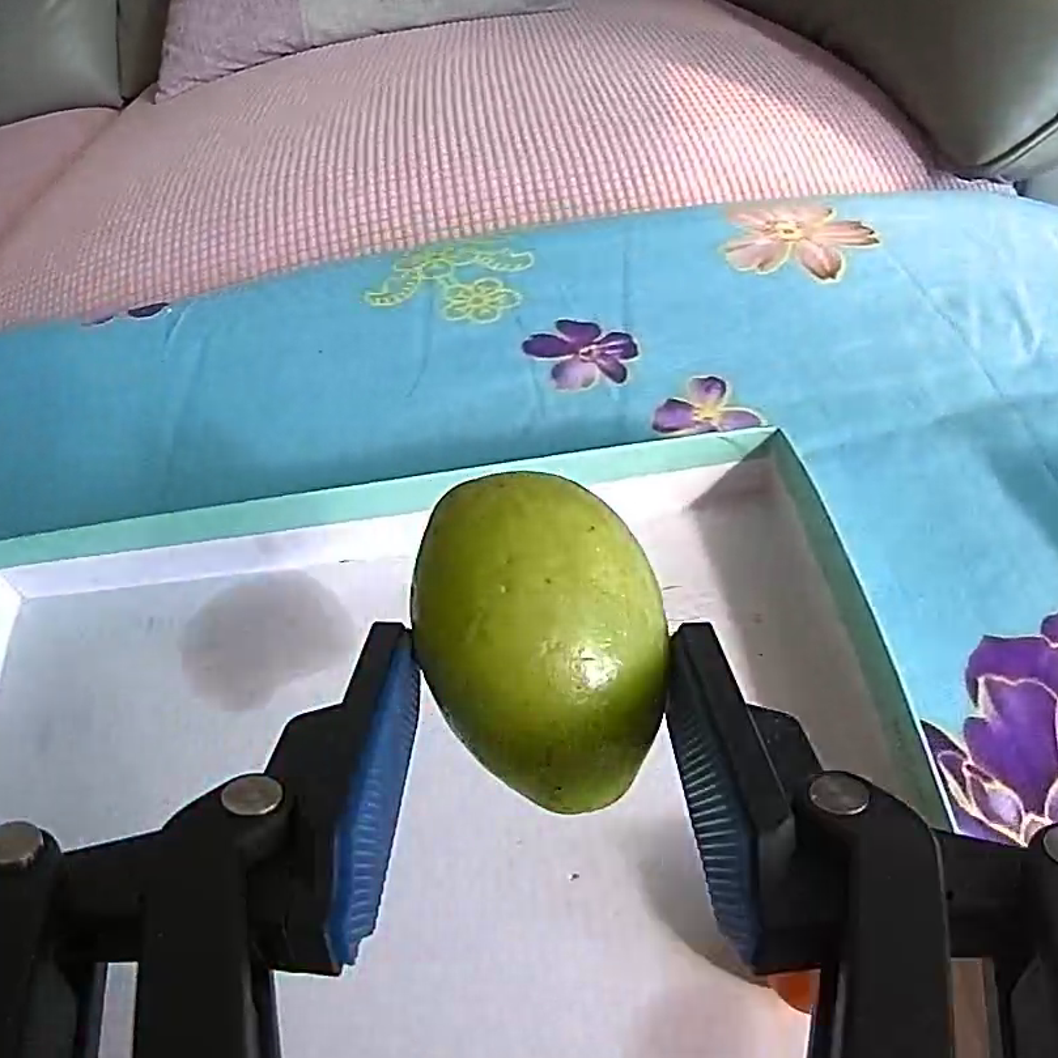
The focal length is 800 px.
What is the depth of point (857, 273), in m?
0.35
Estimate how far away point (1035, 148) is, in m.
0.42
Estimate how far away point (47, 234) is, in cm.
49.6
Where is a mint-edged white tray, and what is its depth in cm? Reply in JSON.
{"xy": [540, 1048], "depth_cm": 15.1}
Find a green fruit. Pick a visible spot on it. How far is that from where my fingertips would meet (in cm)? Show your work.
Where the fingertips would meet: at (540, 660), depth ≈ 12.9 cm
Green fruit: at (540, 628), depth ≈ 10.3 cm
Forward = object depth - fingertip depth = 10.3 - 12.9 = -2.6 cm
Right of the fingertips ≈ 0.0 cm
Down from the fingertips ≈ -1.2 cm
Total distance = √(forward² + right² + down²) = √((-2.6)² + 0.0² + (-1.2)²) = 2.9 cm
